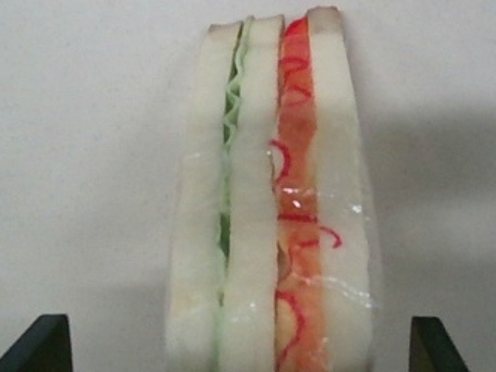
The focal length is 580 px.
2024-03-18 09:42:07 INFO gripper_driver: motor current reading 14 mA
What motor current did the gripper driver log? 14 mA
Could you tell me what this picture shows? A layered sandwich with white bread and green and red fillings, seemingly in clear wrapping, lies on a pale surface between two dark gripper fingertips.
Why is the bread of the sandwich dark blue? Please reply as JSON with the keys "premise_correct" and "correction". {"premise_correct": false, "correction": "The bread is not dark blue; it is white to cream, with a bit of brown at the top end."}
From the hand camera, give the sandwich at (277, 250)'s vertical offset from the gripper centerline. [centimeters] up by 3.0 centimetres
